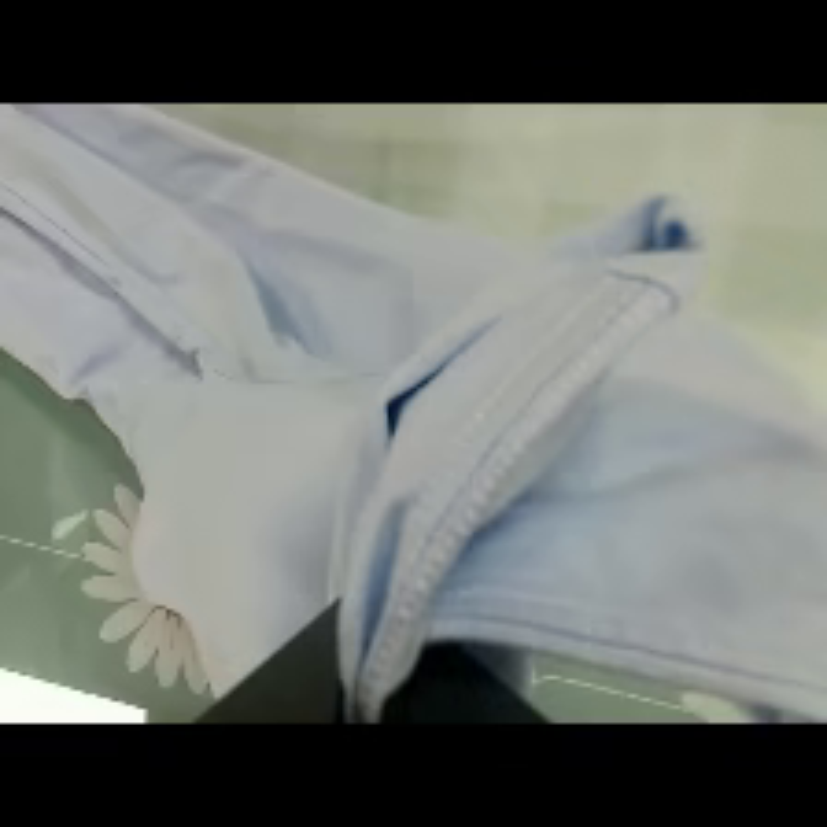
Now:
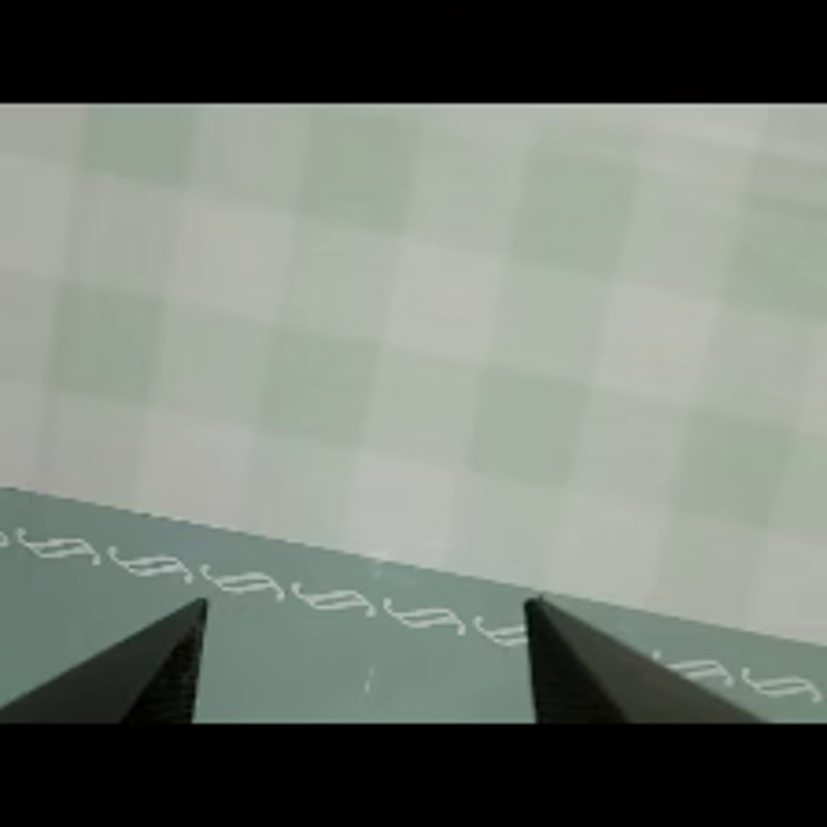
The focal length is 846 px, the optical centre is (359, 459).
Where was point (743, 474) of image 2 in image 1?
out of view
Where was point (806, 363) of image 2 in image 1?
out of view
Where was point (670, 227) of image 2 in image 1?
out of view
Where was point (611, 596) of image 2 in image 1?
out of view
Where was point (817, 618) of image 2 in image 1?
out of view
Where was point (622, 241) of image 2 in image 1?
out of view
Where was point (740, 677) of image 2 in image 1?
out of view
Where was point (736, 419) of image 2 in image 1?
out of view
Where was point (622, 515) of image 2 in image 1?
out of view
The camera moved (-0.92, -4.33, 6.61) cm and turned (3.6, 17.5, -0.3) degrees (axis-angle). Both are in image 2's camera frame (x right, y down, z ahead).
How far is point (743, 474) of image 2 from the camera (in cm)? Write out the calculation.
Match in image 1: out of view, so can't triangulate
Depth by eye ≈ 32.3 cm
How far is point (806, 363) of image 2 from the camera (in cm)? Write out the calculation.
Match in image 1: out of view, so can't triangulate
Depth by eye ≈ 31.9 cm
